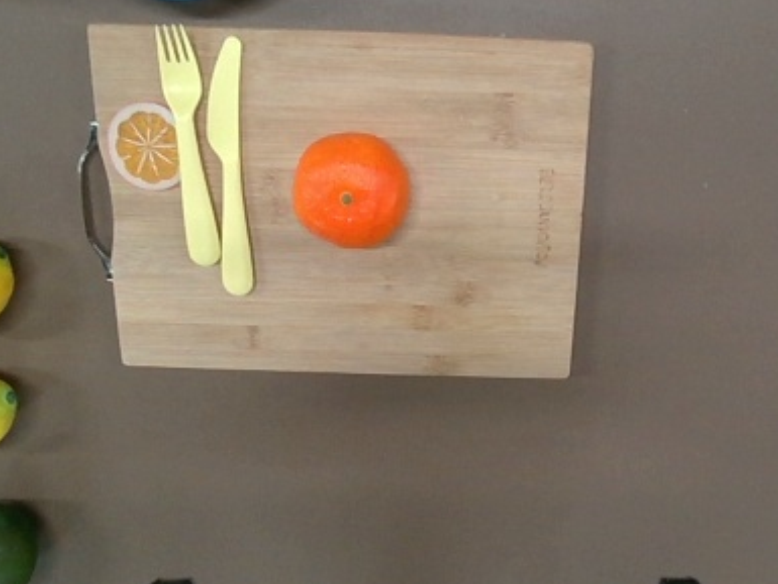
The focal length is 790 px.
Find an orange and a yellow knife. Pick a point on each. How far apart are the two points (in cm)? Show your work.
Orange: at (348, 178), depth ≈ 47.9 cm
Yellow knife: at (223, 93), depth ≈ 51.5 cm
Gap across the image ≈ 10.9 cm
Depth gap = 51.5 − 47.9 = 3.6 cm
Straight-line distance = √(gap across the image² + depth gap²) = √(10.9² + 3.6²) = 11.5 cm
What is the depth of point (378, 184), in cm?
48.4
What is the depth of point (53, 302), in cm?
56.9
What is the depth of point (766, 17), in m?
0.523
